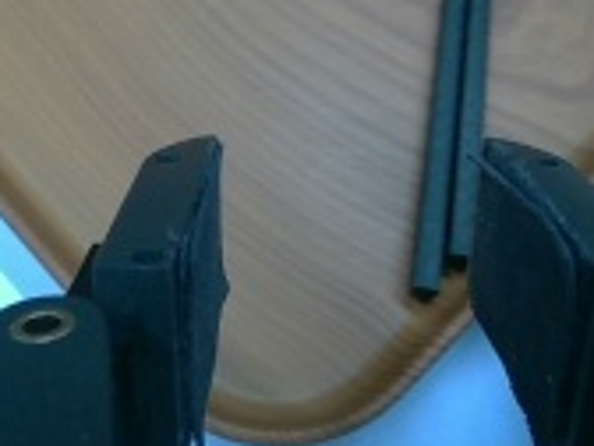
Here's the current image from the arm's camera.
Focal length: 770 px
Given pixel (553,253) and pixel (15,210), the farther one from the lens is pixel (15,210).
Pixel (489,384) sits 16.1 cm from the camera.
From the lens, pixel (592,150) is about 17.9 cm away.
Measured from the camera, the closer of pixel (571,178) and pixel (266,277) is pixel (571,178).
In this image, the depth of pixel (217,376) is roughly 15.8 cm.
